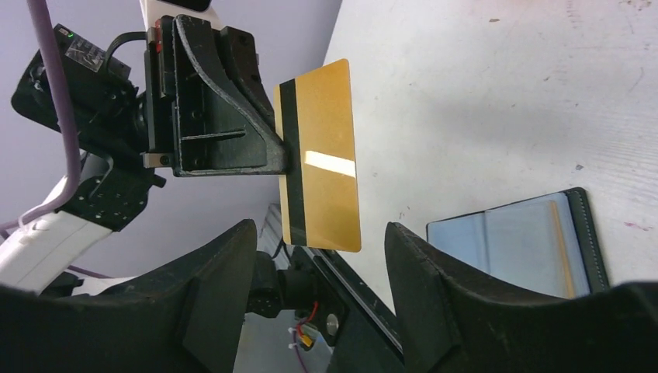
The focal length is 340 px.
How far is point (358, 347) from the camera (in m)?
0.447
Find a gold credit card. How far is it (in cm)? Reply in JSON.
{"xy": [313, 96], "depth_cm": 16.1}
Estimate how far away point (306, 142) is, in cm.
16.4
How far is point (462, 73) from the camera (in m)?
0.377
